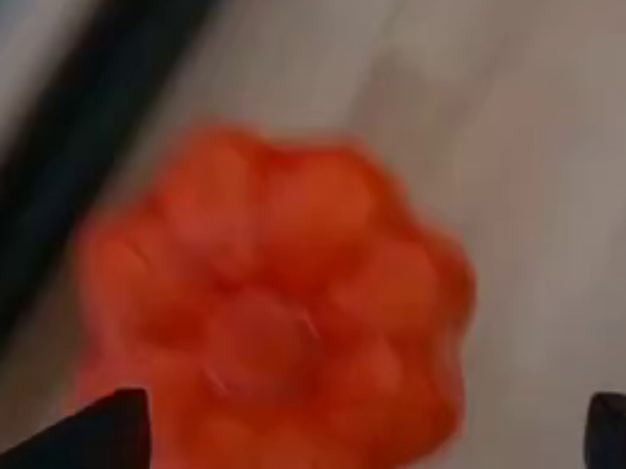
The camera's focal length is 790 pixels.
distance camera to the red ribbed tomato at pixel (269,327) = 14.0 centimetres
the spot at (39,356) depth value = 17.7 centimetres
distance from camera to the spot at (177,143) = 18.4 centimetres
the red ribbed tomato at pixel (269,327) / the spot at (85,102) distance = 6.8 centimetres
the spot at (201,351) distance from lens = 14.2 centimetres
